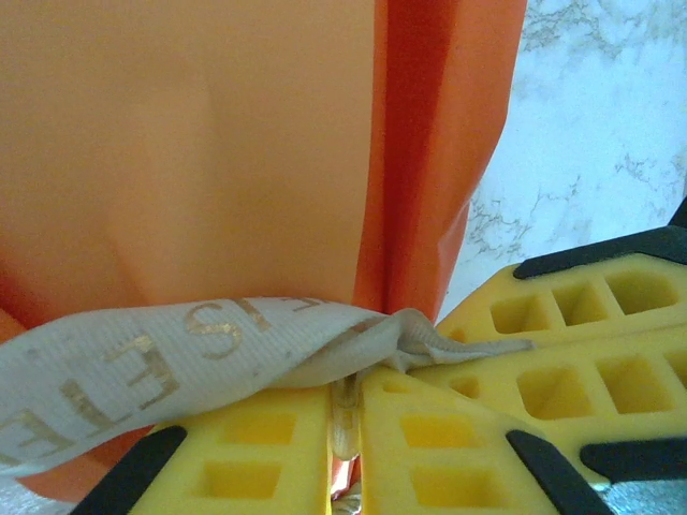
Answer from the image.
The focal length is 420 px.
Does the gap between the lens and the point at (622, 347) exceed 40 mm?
yes
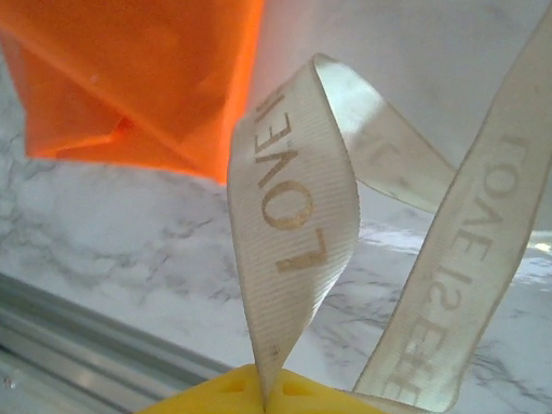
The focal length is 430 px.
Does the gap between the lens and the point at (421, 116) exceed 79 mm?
yes
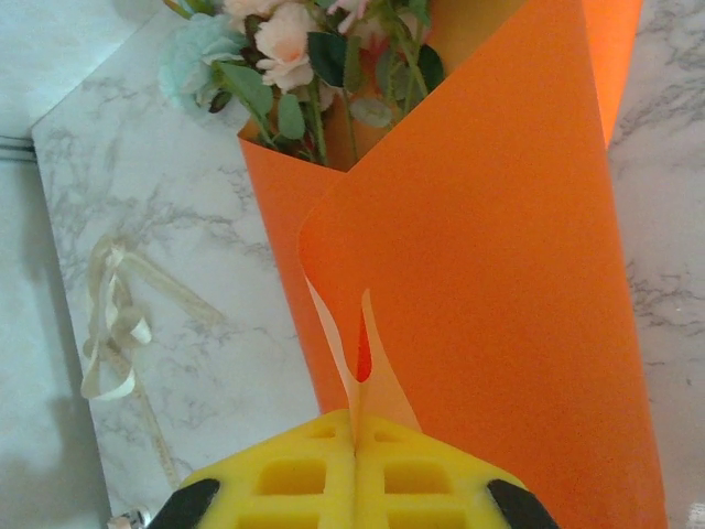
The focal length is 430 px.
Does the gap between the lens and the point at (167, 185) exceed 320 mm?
yes
